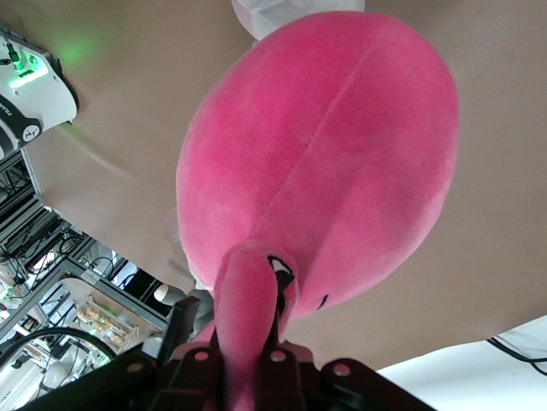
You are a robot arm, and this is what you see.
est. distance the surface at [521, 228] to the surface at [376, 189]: 47 cm
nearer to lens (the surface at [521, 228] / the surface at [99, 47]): the surface at [521, 228]
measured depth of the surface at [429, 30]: 39 cm
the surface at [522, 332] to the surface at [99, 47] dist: 90 cm
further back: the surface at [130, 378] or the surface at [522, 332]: the surface at [522, 332]
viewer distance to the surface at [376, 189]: 16 cm
